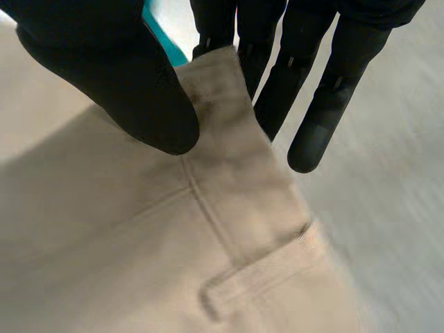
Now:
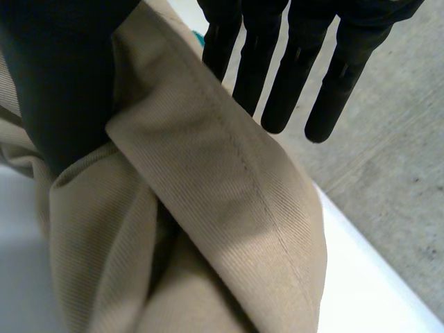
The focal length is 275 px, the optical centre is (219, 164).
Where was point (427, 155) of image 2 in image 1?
[336, 203]
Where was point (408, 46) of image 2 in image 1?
[356, 103]
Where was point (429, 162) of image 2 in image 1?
[336, 210]
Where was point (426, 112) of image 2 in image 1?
[348, 165]
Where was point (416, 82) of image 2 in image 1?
[350, 136]
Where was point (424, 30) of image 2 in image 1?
[372, 93]
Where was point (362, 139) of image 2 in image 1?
[291, 173]
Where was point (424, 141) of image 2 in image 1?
[339, 190]
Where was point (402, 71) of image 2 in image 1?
[343, 123]
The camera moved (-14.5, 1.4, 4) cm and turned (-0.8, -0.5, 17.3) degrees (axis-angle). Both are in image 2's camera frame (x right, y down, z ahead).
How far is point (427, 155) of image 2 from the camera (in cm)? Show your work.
In image 1: (336, 203)
Lens distortion: small
With the camera's turn undone = (336, 203) rotated by (0.8, 0.5, -17.3) degrees = (344, 162)
Parallax in x = 344 − 427 = -83 px
Pixels from centre = 344 − 219 = 125 px
Depth = (focal length × move right − pixels from centre × move ahead) / parallax = (275 × (-14.5) − 125 × 4) / (-83) = (-3987.5 − 500) / (-83) = -4487.5 / (-83) = 54.1 cm
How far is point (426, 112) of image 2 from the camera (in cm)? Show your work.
In image 1: (348, 165)
Lens distortion: small
With the camera's turn undone = (348, 165) rotated by (0.8, 0.5, -17.3) degrees = (345, 122)
Parallax in x = 345 − 426 = -81 px
Pixels from centre = 345 − 219 = 126 px
Depth = (focal length × move right − pixels from centre × move ahead) / parallax = (275 × (-14.5) − 126 × 4) / (-81) = (-3987.5 − 504) / (-81) = -4491.5 / (-81) = 55.5 cm
